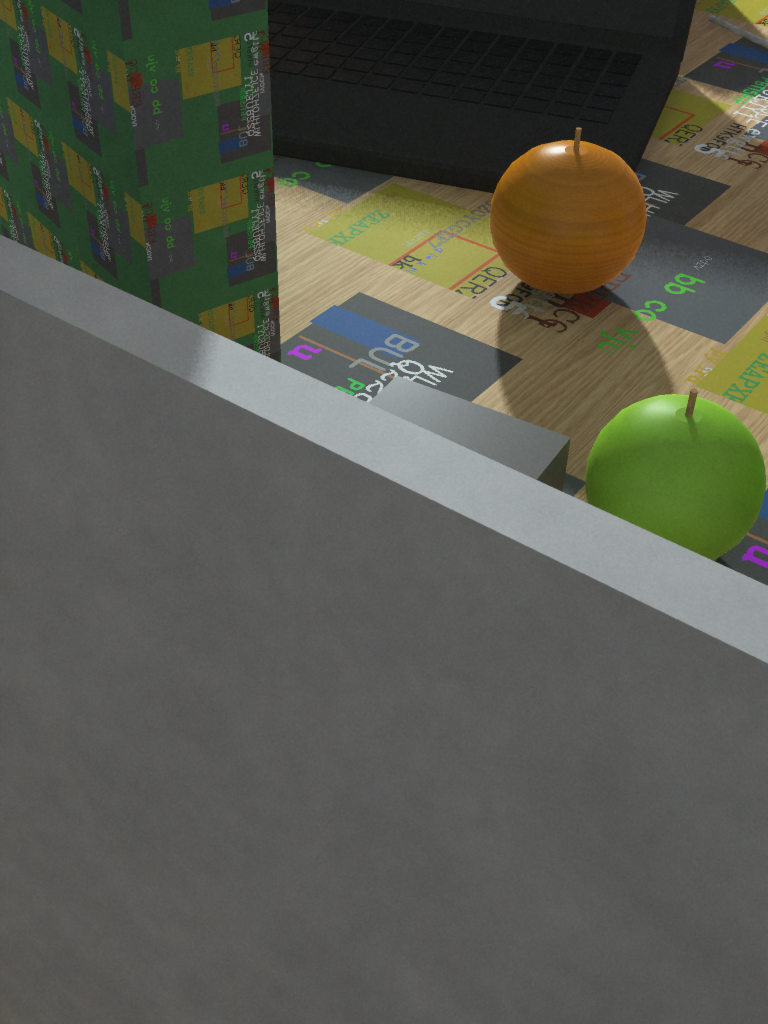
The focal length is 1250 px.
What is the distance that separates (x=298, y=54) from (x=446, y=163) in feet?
0.563

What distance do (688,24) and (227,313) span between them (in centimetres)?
46.2

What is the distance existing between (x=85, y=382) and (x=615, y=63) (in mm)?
559

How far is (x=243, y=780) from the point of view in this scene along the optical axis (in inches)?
15.73

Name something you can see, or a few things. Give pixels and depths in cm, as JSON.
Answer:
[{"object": "laptop", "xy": [468, 81], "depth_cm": 75.5}]

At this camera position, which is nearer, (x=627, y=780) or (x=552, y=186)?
(x=627, y=780)

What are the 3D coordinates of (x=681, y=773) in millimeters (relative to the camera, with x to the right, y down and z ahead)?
(64, 56, 270)

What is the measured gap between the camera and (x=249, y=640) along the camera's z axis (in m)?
0.351

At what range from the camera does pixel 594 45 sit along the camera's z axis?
0.807 metres

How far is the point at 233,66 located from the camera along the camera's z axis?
1.403ft

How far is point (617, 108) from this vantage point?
2.401 feet

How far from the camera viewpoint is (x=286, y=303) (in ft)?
1.914

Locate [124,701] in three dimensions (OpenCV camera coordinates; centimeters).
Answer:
(-8.8, 6.4, 42.3)

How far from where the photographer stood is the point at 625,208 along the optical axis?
0.555 meters

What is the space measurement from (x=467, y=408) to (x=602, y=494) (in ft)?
0.203

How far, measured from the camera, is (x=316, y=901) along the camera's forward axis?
0.414m

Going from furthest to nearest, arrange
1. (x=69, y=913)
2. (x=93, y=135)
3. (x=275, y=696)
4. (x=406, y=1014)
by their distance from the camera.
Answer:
(x=69, y=913)
(x=93, y=135)
(x=406, y=1014)
(x=275, y=696)

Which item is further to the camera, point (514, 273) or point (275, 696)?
point (514, 273)
